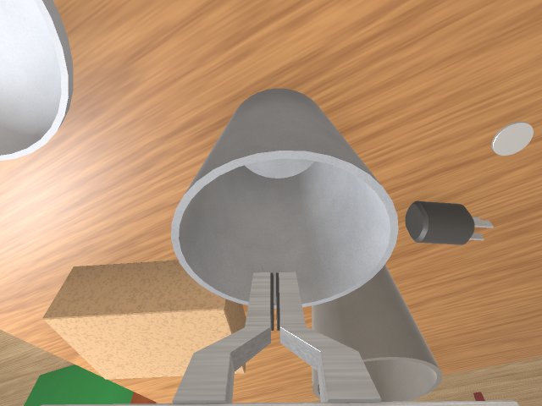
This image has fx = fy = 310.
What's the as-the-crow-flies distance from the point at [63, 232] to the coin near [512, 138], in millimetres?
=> Somewhere around 332 mm.
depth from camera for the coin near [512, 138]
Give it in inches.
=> I'd say 7.8 in.
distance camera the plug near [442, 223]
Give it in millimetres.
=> Maybe 213 mm.
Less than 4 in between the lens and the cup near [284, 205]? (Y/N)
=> N
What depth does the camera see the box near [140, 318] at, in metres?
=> The camera is 0.240 m from the box near [140, 318].
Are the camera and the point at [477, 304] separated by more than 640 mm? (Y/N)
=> N
